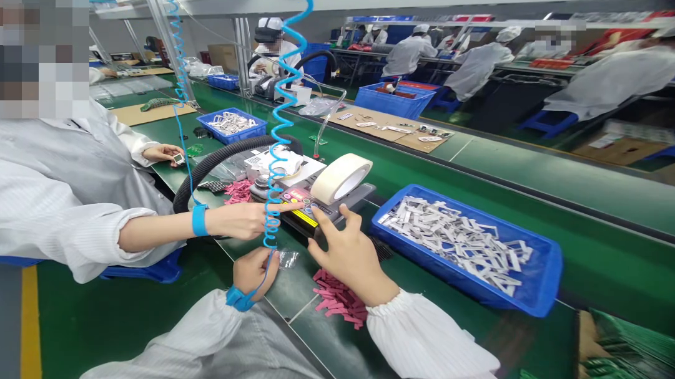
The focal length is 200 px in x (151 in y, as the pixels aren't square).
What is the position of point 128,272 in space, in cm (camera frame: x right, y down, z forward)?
(-88.6, 49.7, 67.0)

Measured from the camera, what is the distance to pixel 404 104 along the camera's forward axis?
185.0cm

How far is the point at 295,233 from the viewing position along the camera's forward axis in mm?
435

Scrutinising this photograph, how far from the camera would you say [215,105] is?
3.507ft

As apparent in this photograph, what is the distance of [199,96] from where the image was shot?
3.500 feet

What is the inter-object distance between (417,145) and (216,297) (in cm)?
85.7

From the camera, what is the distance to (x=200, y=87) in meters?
1.063

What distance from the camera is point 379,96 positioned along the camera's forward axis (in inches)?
72.78

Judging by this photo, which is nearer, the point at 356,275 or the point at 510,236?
the point at 356,275

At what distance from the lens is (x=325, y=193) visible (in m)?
0.294

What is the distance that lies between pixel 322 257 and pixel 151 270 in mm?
981

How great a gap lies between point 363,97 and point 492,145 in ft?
4.478

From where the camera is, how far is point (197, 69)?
4.289 feet

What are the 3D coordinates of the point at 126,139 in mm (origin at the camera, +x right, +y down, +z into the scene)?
(-667, -211, 446)

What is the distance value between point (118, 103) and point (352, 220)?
1.597 meters

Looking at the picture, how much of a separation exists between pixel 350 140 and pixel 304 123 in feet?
1.249

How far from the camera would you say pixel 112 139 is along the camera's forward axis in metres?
0.359

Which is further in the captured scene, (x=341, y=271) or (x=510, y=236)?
(x=510, y=236)

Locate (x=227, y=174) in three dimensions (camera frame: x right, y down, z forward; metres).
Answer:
(-0.305, -0.052, 0.494)

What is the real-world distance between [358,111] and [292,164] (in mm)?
803
